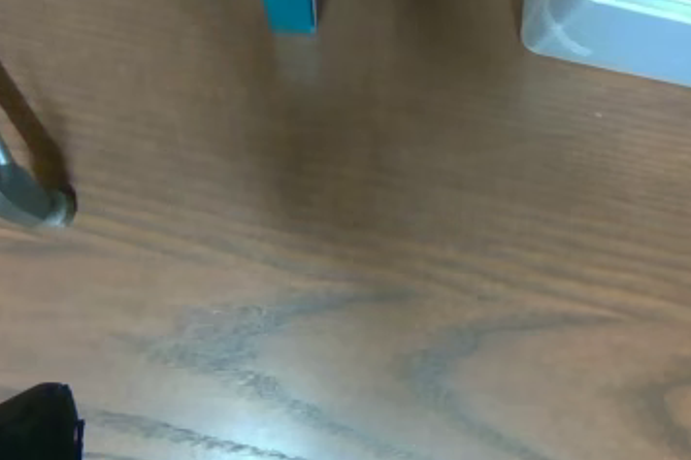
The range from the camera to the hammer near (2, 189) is 23.8 cm.
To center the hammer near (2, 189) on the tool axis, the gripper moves 15.9 cm to the left and 3.3 cm down.
